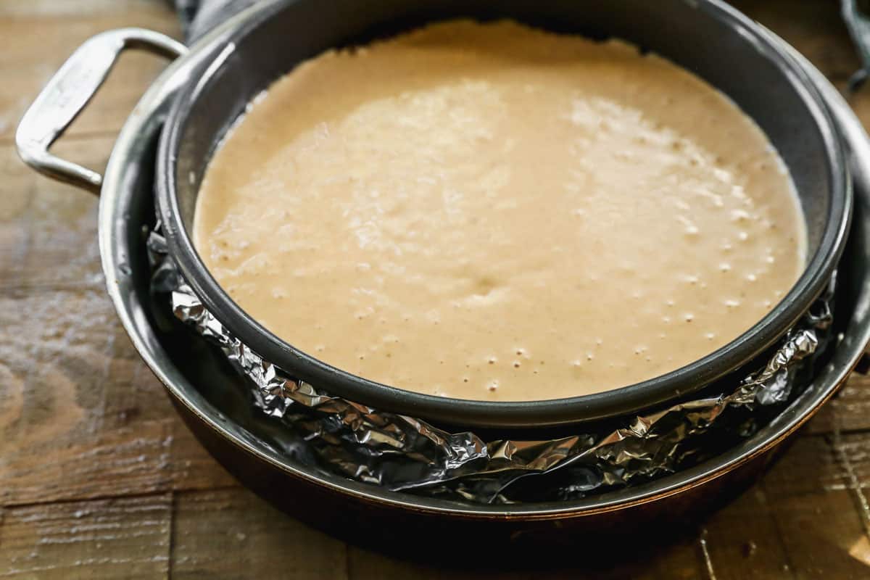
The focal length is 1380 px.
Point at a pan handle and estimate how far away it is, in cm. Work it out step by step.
Pixel: (77, 97)
Endpoints: (30, 165), (135, 27)
Size in the image = √((135 - 30)² + (165 - 27)²) = 173 px
Actual size ≈ 6.2 cm
Distance = focal length × actual size / size in the image = 1380 × 6.2 / 173 = 49.5 cm
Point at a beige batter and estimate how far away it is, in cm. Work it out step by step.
Pixel: (499, 213)
Endpoints: (199, 200), (803, 226)
Size in the image = √((803 - 199)² + (226 - 200)²) = 605 px
Actual size ≈ 22.9 cm
Distance = focal length × actual size / size in the image = 1380 × 22.9 / 605 = 52.2 cm
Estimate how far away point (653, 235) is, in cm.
51.5
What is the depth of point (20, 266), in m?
0.567
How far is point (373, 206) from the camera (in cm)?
52.3
